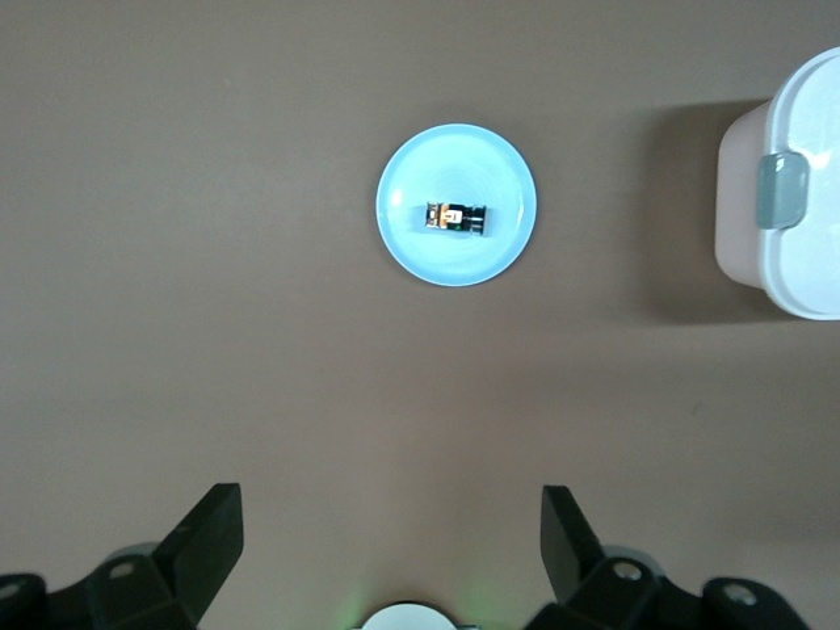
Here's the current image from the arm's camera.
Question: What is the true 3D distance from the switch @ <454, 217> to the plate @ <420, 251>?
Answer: ~0.063 metres

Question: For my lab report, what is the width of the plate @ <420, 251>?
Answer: ~0.188 metres

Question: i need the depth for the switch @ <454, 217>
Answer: ~0.580 metres

